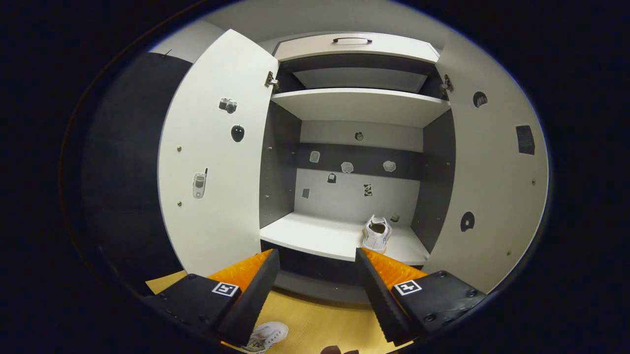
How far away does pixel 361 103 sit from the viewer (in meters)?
0.378

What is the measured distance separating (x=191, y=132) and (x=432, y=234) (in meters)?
0.585

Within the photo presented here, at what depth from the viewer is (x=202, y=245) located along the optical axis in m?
0.213

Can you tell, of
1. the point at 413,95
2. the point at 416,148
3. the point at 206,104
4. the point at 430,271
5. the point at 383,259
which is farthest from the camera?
the point at 416,148

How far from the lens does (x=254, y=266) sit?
103mm

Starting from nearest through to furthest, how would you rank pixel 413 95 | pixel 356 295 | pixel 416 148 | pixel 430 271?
pixel 430 271, pixel 413 95, pixel 356 295, pixel 416 148

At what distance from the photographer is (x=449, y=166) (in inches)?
11.41

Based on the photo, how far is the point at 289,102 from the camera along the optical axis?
16.27 inches

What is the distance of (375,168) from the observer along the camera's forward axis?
1.853ft

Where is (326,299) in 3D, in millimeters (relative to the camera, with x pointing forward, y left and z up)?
(338, -30, -398)

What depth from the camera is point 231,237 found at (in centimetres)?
29.5

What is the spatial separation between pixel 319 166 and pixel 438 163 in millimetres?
442

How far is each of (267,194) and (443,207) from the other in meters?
0.492

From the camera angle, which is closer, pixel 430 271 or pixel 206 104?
pixel 206 104

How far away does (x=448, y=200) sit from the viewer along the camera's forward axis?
0.278 metres

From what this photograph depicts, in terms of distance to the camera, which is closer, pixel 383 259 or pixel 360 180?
pixel 383 259

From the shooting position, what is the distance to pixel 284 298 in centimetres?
42.9

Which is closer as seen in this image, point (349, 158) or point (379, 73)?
point (379, 73)

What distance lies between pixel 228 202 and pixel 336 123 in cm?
52.2

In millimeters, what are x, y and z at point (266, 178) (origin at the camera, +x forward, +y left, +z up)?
(439, 142, 9)

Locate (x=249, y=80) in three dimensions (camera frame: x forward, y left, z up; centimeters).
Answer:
(26.6, 15.0, 26.0)

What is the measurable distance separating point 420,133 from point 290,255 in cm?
75.7

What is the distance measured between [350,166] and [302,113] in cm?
29.1
